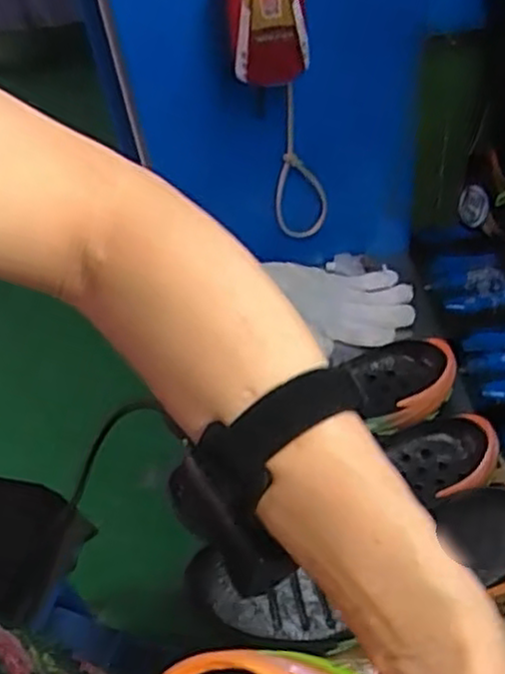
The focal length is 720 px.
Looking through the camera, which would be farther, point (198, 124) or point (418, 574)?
point (198, 124)

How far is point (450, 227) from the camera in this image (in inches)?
36.91

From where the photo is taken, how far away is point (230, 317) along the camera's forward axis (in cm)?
28.2

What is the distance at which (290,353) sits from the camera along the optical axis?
0.917 feet

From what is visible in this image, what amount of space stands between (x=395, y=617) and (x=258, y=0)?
1.712 feet

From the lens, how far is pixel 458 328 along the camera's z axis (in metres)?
0.829

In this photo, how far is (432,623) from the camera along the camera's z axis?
0.229 meters

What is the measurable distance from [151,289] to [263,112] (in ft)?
1.639

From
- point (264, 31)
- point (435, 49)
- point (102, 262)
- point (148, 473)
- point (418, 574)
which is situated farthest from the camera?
point (148, 473)

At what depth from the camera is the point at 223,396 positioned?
277mm

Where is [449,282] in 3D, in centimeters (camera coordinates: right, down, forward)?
(24.4, -6.3, 88.6)

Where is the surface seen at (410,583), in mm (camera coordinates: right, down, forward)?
(56, 86, 238)

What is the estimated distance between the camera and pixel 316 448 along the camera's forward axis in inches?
10.32

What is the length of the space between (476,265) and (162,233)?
2.212 feet

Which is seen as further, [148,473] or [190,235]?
[148,473]

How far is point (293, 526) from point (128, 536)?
4.269 ft

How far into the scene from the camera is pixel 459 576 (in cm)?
23.7

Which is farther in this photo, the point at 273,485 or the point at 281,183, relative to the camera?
the point at 281,183

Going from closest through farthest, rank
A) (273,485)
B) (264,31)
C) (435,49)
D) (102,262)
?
(273,485) < (102,262) < (264,31) < (435,49)

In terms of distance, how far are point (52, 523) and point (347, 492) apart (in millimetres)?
695

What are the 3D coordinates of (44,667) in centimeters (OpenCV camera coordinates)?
(-13.7, 21.8, 45.5)

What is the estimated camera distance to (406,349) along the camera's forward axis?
2.326 feet

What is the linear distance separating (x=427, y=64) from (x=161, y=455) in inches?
36.16
